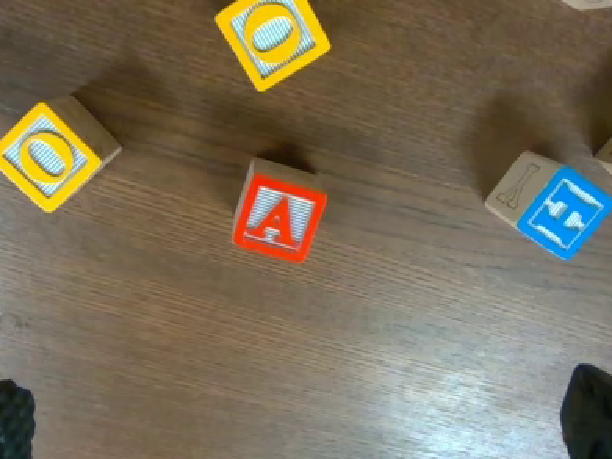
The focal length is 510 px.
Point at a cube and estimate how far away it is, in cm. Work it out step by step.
Pixel: (543, 199)
Opposite edges: (507, 173), (592, 233)
Size in the image = √((592 − 507)² + (233 − 173)²) = 104 px
Actual size ≈ 4.1 cm
Distance = focal length × actual size ÷ size in the image = 510 × 4.1 ÷ 104 = 20.1 cm
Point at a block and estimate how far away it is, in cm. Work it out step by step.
Pixel: (270, 24)
Opposite edges: (235, 54), (309, 8)
Size in the image = √((309 − 235)² + (54 − 8)²) = 87 px
Actual size ≈ 3.0 cm
Distance = focal length × actual size ÷ size in the image = 510 × 3.0 ÷ 87 = 17.6 cm
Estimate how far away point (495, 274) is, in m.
0.24
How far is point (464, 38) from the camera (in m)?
0.21
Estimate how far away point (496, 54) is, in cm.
20.8
